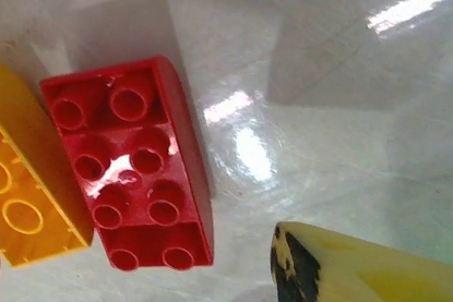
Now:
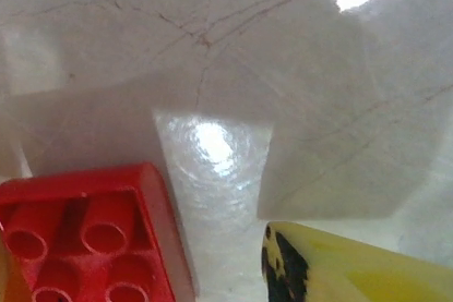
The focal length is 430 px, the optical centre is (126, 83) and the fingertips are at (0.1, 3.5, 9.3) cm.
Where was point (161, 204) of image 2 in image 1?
[178, 99]
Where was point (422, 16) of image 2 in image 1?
out of view
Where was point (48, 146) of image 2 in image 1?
[93, 56]
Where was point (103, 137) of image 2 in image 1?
[136, 45]
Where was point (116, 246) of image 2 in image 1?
[138, 110]
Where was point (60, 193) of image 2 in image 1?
[96, 75]
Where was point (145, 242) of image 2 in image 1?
[162, 116]
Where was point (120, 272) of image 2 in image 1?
[142, 140]
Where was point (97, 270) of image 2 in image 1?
[124, 143]
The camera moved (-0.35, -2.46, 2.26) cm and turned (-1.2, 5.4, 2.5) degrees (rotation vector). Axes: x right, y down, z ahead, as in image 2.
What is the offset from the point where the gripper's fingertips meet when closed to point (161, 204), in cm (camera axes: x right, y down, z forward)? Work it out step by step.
Match in image 1: (178, 99)
Lens distortion: small
Corrected for the turn = (178, 99) rotated by (1.2, -5.4, -2.5) degrees = (138, 89)
Disparity in y = 89 − 204 = -115 px
Pixels from centre = 89 − 83 = 6 px
Depth = (focal length × move down − pixels from centre × move ahead) ÷ disparity = (430 × (-2.46) − 6 × 2.26) ÷ (-115) = (-1057.8 − 13.56) ÷ (-115) = -1071.36 ÷ (-115) = 9.3 cm
Right of the camera = (x − centre x) × depth ÷ focal length = (161 − 126) × 9.3 ÷ 430 = 0.8 cm
Down from the camera = (y − centre y) × depth ÷ focal length = (204 − 83) × 9.3 ÷ 430 = 2.6 cm
From the fingertips = (right, down, depth) − fingertips = (0.8, 2.6, 9.3) − (0.1, 3.5, 9.3) = (0.7, -0.9, 0.0) cm
Is that point where the fingertips would close? yes
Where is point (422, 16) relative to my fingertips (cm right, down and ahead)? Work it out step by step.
Match in image 1: out of view, so can't triangulate
Estimated depth ≈ 7.5 cm
Right of the camera = (x − centre x) × depth ÷ focal length = (422 − 126) × 7.5 ÷ 430 = 5.2 cm
Down from the camera = (y − centre y) × depth ÷ focal length = (16 − 83) × 7.5 ÷ 430 = -1.2 cm
From the fingertips = (right, down, depth) − fingertips = (5.2, -1.2, 7.5) − (0.1, 3.5, 9.3) = (5.1, -4.7, -1.8) cm
Is that point where the fingertips would close? no
